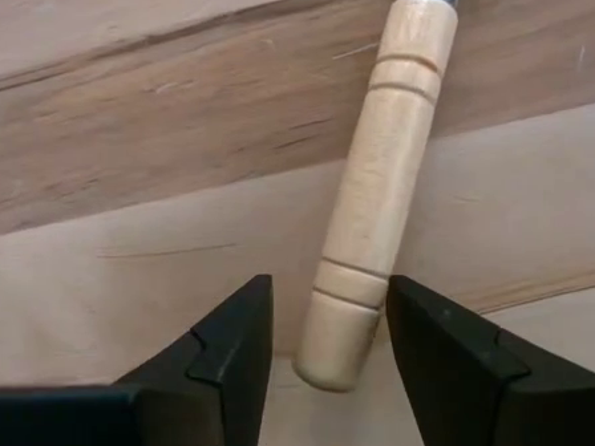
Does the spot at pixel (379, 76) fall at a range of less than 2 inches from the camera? No
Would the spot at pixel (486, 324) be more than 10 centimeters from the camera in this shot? No
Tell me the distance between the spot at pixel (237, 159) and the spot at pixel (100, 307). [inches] Approximately 2.3 inches
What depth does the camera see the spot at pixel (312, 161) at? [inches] Approximately 4.7 inches
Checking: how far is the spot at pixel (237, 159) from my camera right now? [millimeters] Approximately 119 millimeters
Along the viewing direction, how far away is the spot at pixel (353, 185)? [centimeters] Approximately 10.3 centimeters
